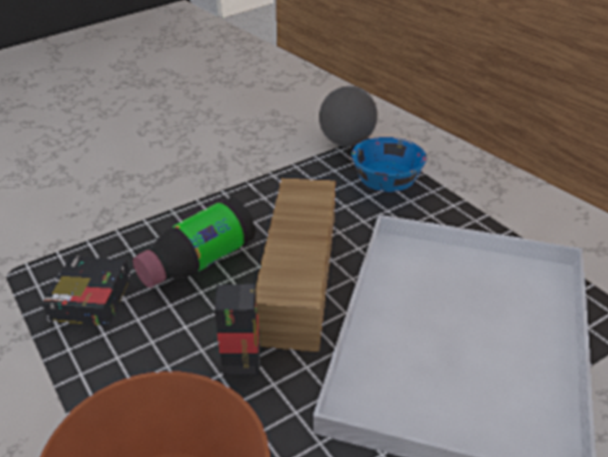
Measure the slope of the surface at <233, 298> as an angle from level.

0 deg

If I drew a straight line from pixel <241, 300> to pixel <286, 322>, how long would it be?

56 mm

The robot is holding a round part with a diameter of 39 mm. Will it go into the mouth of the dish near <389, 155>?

yep

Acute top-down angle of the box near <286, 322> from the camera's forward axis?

6 deg

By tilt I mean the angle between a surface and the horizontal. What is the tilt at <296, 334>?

90 deg

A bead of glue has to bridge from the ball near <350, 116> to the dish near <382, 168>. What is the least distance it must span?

10 mm

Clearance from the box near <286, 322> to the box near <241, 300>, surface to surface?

4 mm

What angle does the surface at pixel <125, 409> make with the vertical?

23 deg

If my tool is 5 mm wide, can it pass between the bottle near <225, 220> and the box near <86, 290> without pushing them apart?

yep

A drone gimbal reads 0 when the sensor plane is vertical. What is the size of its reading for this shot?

38 deg

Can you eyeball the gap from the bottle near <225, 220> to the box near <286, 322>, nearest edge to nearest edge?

18 mm

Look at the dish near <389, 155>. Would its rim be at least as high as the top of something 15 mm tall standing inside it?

yep

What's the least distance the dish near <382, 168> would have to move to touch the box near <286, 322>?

63 mm

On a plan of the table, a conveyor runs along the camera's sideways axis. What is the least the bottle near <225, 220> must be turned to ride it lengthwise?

44 deg

